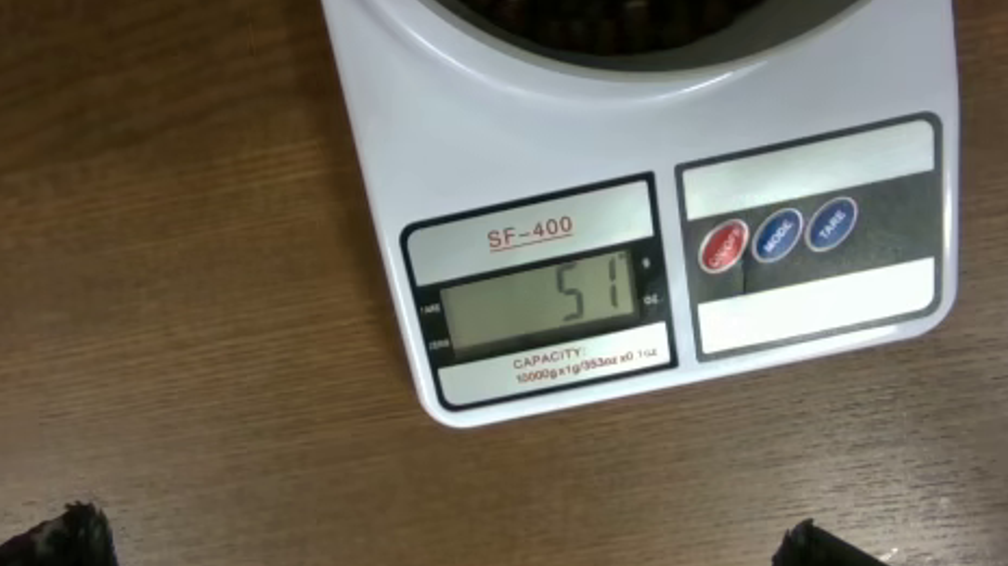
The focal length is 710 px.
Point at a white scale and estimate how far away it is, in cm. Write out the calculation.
Location: (675, 233)
Edge pixels: (365, 172), (957, 172)
Apparent span = 957 - 365 = 592 px
Physical span ≈ 15.4 cm
Depth = focal length × physical span / apparent span = 710 × 15.4 / 592 = 18.5 cm
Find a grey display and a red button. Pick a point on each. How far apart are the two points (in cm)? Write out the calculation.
Grey display: pixel (577, 293), depth ≈ 19.3 cm
Red button: pixel (727, 241), depth ≈ 18.8 cm
Offset in the image plane ≈ 4.2 cm
Depth offset = 19.3 - 18.8 = 0.5 cm
Distance = √(offset in the image plane² + depth offset²) = √(4.2² + 0.5²) = 4.2 cm
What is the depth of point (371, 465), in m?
0.223
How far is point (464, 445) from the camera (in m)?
0.221
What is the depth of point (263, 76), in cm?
20.2
